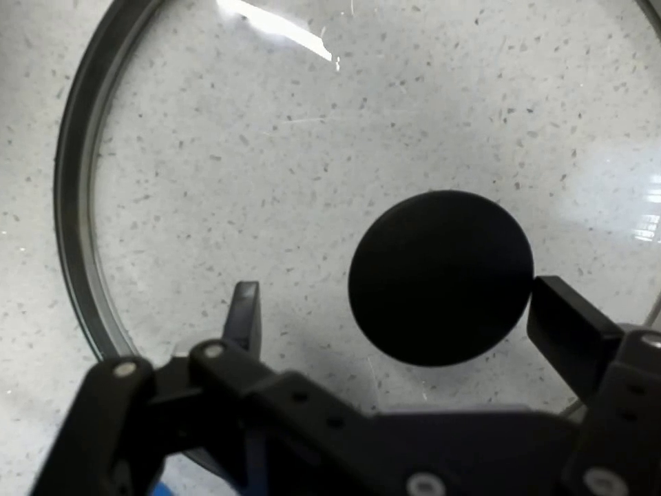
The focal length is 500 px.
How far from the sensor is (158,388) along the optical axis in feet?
0.353

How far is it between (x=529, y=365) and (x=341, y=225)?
0.116 m

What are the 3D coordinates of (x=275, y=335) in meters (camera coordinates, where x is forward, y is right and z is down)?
(0.230, -0.026, 0.040)

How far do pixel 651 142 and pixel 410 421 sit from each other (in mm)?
192

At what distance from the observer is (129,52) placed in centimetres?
18.6

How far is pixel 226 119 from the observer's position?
0.200 m

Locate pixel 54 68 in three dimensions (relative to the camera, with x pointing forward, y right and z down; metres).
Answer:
(0.188, -0.107, -0.070)

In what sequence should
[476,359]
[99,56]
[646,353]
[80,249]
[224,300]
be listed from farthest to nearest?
1. [476,359]
2. [224,300]
3. [80,249]
4. [99,56]
5. [646,353]

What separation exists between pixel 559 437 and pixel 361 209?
0.139m

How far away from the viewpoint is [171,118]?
19.8cm

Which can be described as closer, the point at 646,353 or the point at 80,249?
the point at 646,353

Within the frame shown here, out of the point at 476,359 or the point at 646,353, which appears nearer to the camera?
the point at 646,353

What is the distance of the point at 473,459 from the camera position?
85mm

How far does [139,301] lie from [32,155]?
0.244 feet

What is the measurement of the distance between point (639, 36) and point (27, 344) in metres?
0.290

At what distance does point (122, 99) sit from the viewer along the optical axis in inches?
7.62

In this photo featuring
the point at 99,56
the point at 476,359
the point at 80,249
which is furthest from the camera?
the point at 476,359

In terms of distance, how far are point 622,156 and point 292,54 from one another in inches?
5.76

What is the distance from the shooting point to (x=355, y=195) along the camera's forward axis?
0.705 ft

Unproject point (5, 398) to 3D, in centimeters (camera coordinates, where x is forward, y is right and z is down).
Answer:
(22.7, -15.2, 7.0)

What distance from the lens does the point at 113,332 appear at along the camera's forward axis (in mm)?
215

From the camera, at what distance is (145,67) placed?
0.628ft
